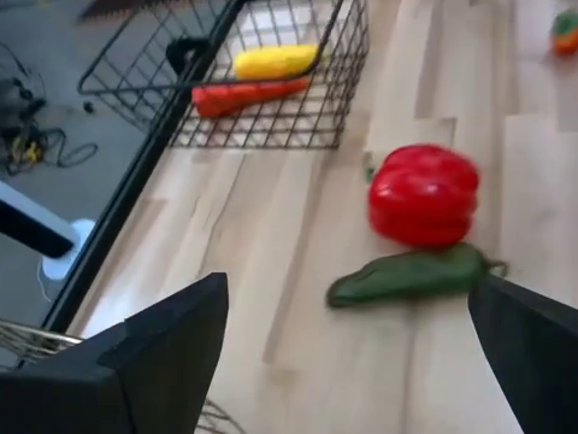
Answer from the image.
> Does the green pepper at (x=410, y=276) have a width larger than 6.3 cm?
nope
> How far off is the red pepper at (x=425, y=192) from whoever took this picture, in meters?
0.280 m
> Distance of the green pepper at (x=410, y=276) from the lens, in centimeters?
28.8 cm
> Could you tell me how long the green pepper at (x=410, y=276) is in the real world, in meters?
0.120 m
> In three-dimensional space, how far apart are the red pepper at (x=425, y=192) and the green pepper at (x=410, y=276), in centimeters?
6.3 cm
